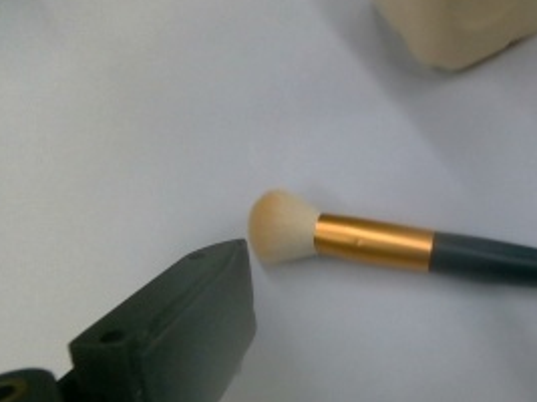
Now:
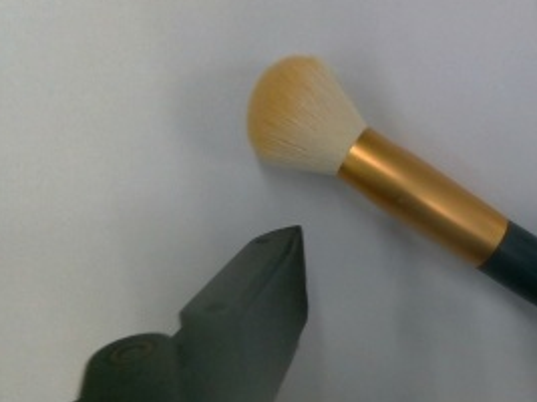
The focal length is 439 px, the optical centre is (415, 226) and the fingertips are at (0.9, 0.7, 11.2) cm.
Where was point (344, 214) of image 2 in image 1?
[331, 281]
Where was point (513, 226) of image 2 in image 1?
[441, 233]
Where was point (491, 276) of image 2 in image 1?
[442, 271]
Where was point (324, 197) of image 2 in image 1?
[314, 274]
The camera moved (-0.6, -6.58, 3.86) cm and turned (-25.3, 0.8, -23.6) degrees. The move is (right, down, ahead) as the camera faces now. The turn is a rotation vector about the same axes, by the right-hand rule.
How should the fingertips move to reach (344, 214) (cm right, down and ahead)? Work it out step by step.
Same point in image 1: (331, 281)
Lens distortion: small
Corrected for the turn = (331, 281) rotated by (25.3, -0.8, 23.6) degrees = (345, 44)
Parallax in y = 44 − 214 = -170 px
Pixels from centre = 44 − 226 = -182 px
Depth = (focal length × move down − pixels from centre × move ahead) ÷ parallax = (439 × (-6.58) − (-182) × 3.86) ÷ (-170) = (-2888.62 − (-702.52)) ÷ (-170) = -2186.1 ÷ (-170) = 12.9 cm
Right of the camera = (x − centre x) × depth ÷ focal length = (344 − 415) × 12.9 ÷ 439 = -2.1 cm
Down from the camera = (y − centre y) × depth ÷ focal length = (214 − 226) × 12.9 ÷ 439 = -0.4 cm
From the fingertips = (right, down, depth) − fingertips = (-2.1, -0.4, 12.9) − (0.9, 0.7, 11.2) = (-3.0, -1.1, 1.7) cm
Between the fingers? no
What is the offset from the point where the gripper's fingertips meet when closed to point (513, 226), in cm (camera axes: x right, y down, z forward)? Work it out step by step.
Same point in image 1: (441, 233)
Lens distortion: small
Corrected for the turn = (441, 233) rotated by (25.3, -0.8, 23.6) degrees = (474, 43)
Parallax in y = 43 − 226 = -183 px
Pixels from centre = 43 − 226 = -183 px
Depth = (focal length × move down − pixels from centre × move ahead) ÷ parallax = (439 × (-6.58) − (-183) × 3.86) ÷ (-183) = (-2888.62 − (-706.38)) ÷ (-183) = -2182.24 ÷ (-183) = 11.9 cm
Right of the camera = (x − centre x) × depth ÷ focal length = (513 − 415) × 11.9 ÷ 439 = 2.7 cm
Down from the camera = (y − centre y) × depth ÷ focal length = (226 − 226) × 11.9 ÷ 439 = 0.0 cm
From the fingertips = (right, down, depth) − fingertips = (2.7, 0.0, 11.9) − (0.9, 0.7, 11.2) = (1.8, -0.7, 0.7) cm
Between the fingers? maybe
